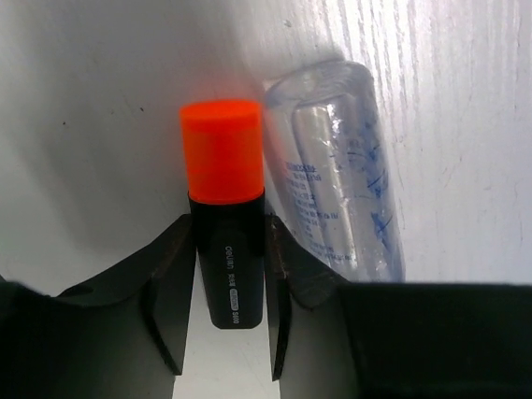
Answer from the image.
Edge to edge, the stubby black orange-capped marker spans 1.0 inches.
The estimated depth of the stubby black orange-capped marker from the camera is 4.3 inches.
